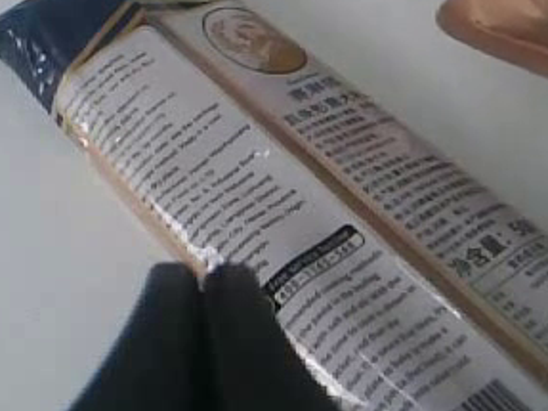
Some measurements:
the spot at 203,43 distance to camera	327 mm.
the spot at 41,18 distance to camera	339 mm.
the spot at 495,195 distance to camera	286 mm.
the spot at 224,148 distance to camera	296 mm.
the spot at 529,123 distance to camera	339 mm.
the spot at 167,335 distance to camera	97 mm.
